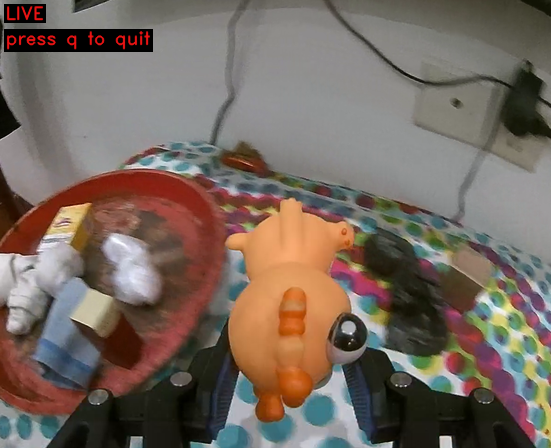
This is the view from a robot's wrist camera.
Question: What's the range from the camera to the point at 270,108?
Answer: Estimated at 377 mm.

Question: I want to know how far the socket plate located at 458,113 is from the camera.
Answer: 261 mm.

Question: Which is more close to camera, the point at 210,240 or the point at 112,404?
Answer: It's the point at 112,404.

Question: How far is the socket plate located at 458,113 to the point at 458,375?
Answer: approx 275 mm

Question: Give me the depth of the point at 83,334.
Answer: The point at 83,334 sits about 167 mm away.

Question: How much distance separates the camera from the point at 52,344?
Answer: Depth: 152 mm.

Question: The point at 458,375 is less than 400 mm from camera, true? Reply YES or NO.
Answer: YES

